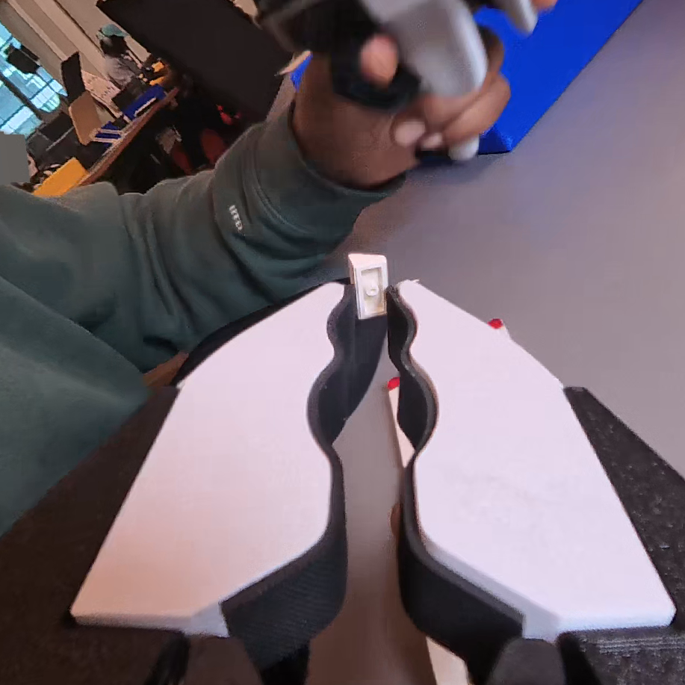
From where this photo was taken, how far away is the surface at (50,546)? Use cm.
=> 7.3 cm
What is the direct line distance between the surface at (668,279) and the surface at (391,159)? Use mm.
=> 146 mm
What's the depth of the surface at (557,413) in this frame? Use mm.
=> 89 mm
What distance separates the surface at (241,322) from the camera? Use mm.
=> 434 mm
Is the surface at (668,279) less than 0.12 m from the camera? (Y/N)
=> N
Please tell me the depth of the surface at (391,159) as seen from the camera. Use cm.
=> 30.9 cm
